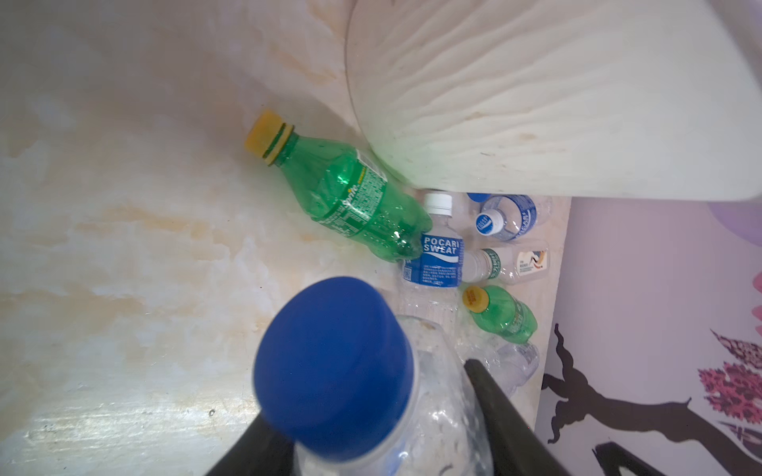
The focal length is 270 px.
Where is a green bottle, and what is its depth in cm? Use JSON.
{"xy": [347, 197], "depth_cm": 18.9}
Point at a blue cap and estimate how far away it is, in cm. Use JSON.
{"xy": [310, 359], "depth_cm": 5.1}
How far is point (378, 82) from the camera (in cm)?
21.2
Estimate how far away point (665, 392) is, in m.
0.518
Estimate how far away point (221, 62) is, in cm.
18.5
